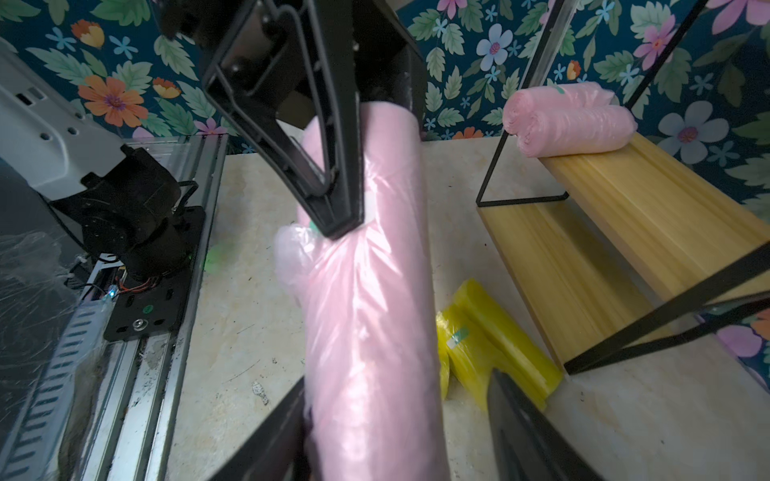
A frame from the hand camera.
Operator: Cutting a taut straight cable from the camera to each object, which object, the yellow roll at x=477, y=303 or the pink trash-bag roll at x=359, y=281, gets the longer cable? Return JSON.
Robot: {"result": "the yellow roll"}
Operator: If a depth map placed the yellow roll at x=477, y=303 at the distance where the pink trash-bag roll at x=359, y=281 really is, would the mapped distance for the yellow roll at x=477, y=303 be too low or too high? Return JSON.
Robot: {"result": "too low"}
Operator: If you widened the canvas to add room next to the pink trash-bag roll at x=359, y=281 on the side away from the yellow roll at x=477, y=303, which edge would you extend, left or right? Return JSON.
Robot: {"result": "left"}
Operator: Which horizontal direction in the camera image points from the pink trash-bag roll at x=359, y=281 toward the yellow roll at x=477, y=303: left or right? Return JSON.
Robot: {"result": "right"}
